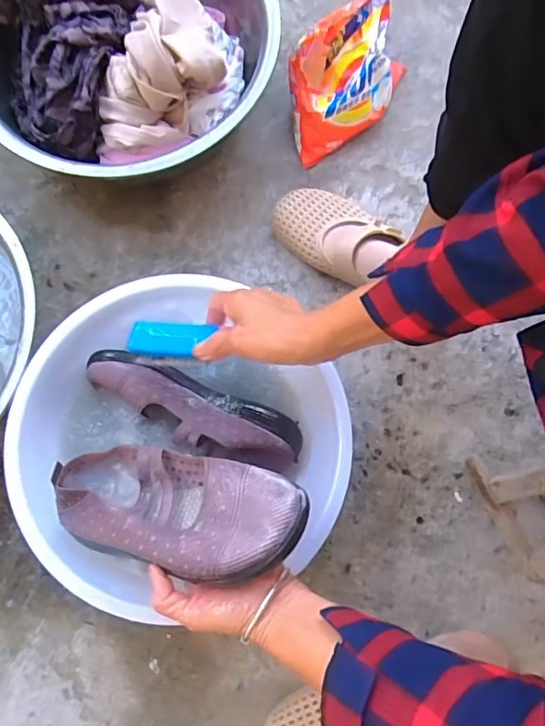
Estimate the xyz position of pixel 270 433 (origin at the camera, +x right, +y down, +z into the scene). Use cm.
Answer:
(-0.3, 7.4, 54.6)

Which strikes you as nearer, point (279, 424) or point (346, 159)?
point (279, 424)

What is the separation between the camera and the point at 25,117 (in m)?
0.674

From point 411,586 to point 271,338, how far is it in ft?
1.173

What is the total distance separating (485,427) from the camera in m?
0.638

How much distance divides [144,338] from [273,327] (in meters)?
0.152

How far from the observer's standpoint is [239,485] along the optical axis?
416 mm

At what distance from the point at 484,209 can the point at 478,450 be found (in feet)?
1.196

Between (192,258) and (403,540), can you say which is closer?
(403,540)

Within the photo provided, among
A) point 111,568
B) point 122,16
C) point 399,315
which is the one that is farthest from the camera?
point 122,16

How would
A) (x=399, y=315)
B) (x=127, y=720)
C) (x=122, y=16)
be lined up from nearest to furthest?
1. (x=399, y=315)
2. (x=127, y=720)
3. (x=122, y=16)

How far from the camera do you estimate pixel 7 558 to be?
1.942ft

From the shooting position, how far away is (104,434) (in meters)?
0.577

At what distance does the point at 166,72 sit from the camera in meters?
0.600

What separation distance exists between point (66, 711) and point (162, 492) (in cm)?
30.1

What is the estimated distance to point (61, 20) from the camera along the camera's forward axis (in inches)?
24.93

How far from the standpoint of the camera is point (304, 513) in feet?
1.304

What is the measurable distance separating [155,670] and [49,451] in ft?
0.880

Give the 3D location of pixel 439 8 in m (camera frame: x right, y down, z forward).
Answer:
(0.251, -0.536, 0.809)

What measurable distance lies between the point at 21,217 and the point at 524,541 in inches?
29.80

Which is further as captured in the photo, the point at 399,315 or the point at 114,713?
the point at 114,713

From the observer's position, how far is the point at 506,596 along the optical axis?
59.3cm

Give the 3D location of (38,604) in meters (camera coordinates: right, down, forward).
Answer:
(-0.269, 0.277, 0.579)
